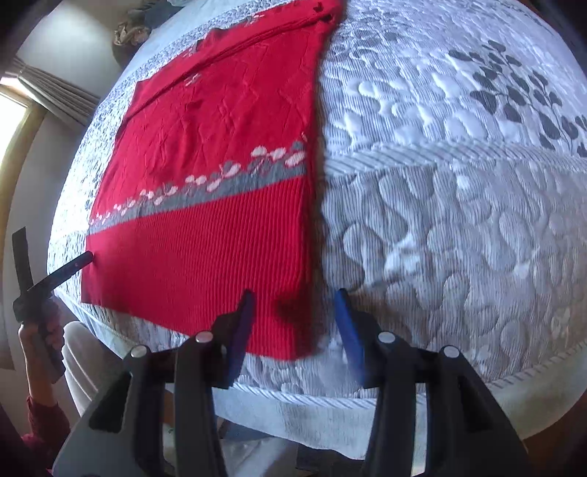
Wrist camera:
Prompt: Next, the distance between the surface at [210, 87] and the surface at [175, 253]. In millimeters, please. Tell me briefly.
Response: Approximately 220 millimetres.

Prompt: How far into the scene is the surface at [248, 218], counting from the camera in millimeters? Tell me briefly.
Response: Somewhere near 153 millimetres.

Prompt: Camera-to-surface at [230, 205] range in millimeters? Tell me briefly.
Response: About 160 millimetres.

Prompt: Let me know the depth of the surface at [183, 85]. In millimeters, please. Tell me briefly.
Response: Estimated at 274 millimetres.

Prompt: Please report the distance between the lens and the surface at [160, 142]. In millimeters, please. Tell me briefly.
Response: Roughly 233 millimetres.

